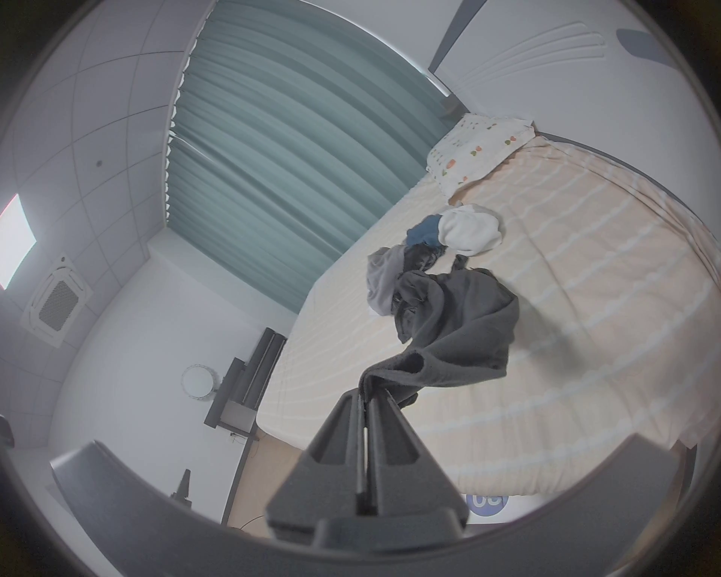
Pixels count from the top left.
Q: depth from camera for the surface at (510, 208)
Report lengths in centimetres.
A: 40.7 cm
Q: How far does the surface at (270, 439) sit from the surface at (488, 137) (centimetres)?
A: 332.4 cm
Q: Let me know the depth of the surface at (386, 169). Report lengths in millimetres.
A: 1412 mm
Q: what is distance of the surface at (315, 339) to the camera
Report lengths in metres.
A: 1.063 m
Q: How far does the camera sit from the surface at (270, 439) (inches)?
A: 78.8 in
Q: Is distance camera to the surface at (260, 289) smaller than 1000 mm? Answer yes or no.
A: no
